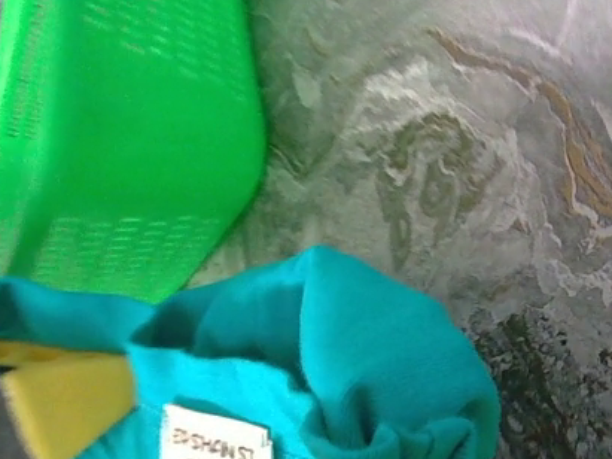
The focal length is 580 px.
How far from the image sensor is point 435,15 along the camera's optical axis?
0.613ft

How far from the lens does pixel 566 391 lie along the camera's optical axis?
0.12 metres

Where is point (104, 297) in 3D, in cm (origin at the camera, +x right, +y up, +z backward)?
(-6.2, -2.2, -18.9)

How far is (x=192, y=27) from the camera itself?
0.26 m

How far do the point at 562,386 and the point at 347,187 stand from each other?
113 mm

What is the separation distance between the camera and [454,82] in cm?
17.4

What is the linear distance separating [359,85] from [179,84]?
7.2 cm

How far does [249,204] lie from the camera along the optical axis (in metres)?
0.29

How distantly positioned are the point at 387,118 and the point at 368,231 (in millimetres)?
39

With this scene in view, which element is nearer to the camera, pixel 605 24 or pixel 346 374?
pixel 346 374

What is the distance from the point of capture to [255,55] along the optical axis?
30.7 cm

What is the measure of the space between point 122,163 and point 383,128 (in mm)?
96

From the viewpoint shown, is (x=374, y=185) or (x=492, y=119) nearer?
(x=492, y=119)

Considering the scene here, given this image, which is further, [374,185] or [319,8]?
[319,8]

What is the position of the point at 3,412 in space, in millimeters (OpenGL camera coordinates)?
(-85, -52, -170)

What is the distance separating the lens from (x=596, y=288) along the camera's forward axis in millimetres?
123

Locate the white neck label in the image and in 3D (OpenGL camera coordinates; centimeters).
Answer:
(215, 453), at (-2.0, -4.9, -12.6)

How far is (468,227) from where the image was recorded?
16.0 cm
